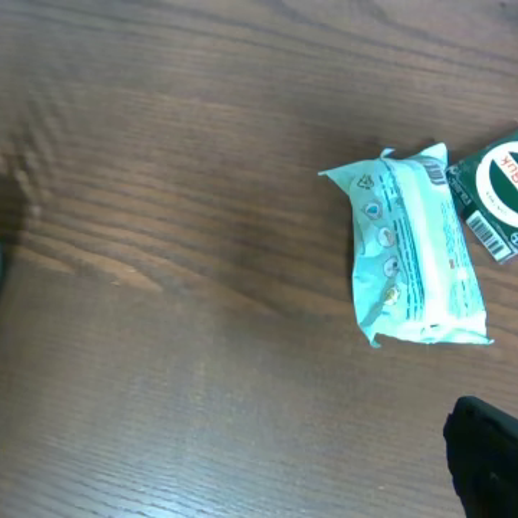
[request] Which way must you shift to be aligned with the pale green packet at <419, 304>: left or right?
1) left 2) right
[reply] 2
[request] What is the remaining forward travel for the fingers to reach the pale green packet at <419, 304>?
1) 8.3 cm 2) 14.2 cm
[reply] 2
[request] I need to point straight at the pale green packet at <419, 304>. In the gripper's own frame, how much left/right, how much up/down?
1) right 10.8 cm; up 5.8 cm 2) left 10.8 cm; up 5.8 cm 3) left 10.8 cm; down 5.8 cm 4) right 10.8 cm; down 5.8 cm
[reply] 4
